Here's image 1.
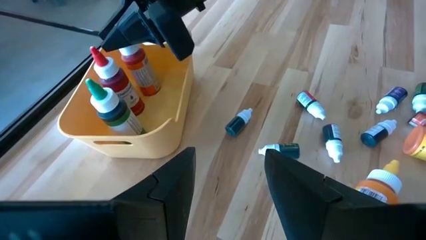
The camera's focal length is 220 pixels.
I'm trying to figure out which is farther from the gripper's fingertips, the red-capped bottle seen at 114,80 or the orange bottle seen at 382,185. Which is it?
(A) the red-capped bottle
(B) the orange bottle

(A) the red-capped bottle

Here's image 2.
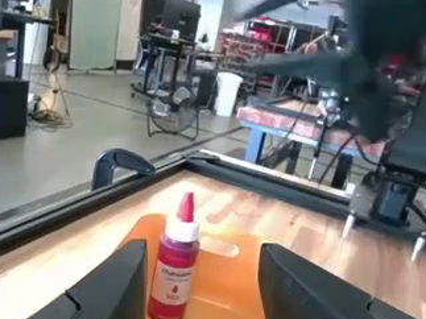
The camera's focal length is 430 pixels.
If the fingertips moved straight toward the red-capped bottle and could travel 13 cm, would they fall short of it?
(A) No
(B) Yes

(B) Yes

